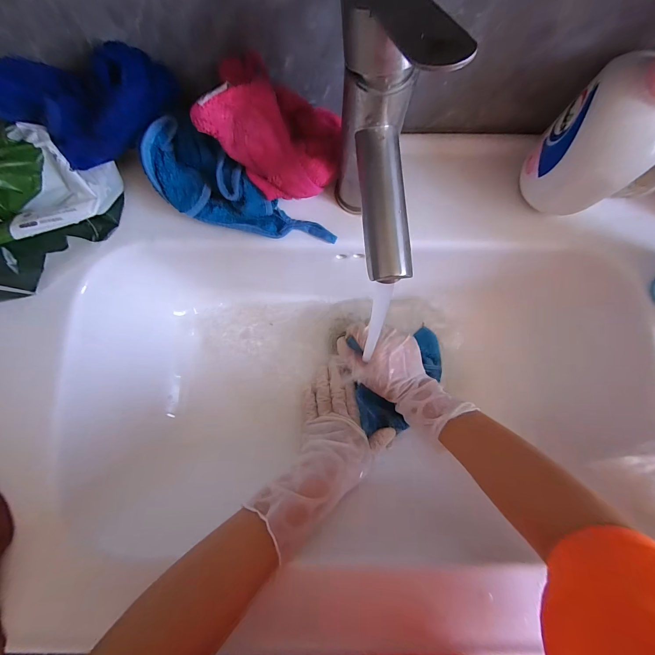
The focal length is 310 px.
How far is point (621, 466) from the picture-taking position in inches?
11.77

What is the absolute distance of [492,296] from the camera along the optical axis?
0.399 meters

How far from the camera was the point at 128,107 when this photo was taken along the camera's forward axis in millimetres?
243

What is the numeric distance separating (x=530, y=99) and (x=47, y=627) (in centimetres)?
65.2

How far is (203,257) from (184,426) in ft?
0.703

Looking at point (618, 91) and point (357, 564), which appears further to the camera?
point (357, 564)

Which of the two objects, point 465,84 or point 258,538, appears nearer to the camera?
point 258,538

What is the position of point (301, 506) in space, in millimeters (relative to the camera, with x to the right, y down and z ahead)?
(-24, 163, 278)

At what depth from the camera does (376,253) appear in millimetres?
203

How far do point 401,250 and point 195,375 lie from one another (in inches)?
12.38

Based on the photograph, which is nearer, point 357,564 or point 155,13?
point 155,13

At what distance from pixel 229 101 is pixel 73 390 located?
29.7 centimetres

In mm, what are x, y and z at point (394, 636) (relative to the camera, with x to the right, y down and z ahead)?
(58, 269, 267)

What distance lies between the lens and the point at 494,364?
0.405 metres

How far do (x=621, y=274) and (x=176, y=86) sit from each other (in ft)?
1.458

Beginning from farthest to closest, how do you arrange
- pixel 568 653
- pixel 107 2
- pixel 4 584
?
pixel 4 584
pixel 107 2
pixel 568 653

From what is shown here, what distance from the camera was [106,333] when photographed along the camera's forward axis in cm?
32.4

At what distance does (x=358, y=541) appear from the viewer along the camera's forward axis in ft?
1.007

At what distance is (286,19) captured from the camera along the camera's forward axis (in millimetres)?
218

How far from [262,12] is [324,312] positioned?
0.309m

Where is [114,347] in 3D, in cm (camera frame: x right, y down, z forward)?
(-23.0, 2.2, 33.1)

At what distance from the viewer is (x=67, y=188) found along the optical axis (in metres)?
0.268

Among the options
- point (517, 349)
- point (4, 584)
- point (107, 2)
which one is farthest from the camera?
point (517, 349)
